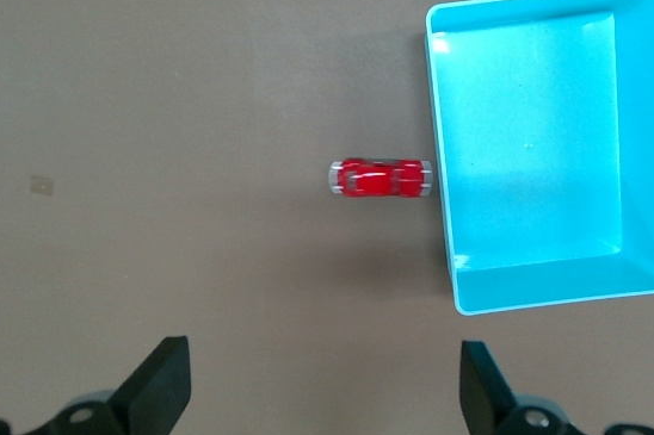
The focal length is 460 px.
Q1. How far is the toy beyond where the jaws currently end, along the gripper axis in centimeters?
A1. 37.2

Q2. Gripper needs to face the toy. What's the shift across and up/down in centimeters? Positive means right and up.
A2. [3.8, 2.2]

